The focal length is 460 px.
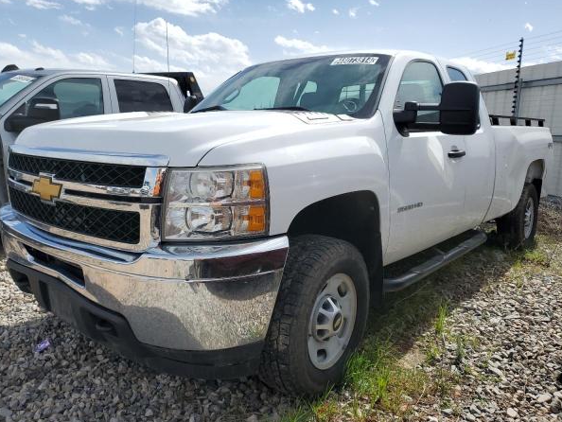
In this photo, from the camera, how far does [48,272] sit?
7.33 ft

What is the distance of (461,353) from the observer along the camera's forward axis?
9.37 feet

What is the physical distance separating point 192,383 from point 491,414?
158 centimetres

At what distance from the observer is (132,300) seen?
1.90 m

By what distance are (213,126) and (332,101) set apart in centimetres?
110

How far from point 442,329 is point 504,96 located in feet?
28.8

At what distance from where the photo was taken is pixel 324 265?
7.19ft

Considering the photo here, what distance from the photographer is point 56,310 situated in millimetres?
2318

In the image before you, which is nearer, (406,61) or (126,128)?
(126,128)

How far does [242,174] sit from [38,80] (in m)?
4.04

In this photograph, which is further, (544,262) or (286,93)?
(544,262)

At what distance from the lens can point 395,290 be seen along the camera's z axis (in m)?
2.88

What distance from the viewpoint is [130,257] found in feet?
6.21

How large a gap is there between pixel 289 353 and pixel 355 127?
4.10 ft

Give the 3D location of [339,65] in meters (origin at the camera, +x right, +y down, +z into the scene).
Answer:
(0.39, -0.98, 3.11)

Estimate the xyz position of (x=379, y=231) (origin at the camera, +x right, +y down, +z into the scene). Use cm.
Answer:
(57, 12, 266)

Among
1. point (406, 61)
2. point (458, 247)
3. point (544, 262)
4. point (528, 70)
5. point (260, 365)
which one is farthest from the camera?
point (528, 70)

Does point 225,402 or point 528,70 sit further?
point 528,70

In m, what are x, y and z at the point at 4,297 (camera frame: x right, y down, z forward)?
(-2.25, 0.70, 3.75)

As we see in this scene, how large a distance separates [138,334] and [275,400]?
0.86 meters

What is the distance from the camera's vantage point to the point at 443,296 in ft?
12.6

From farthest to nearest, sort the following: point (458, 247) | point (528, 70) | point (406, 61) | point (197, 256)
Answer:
point (528, 70) → point (458, 247) → point (406, 61) → point (197, 256)

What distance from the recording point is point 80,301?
81.1 inches
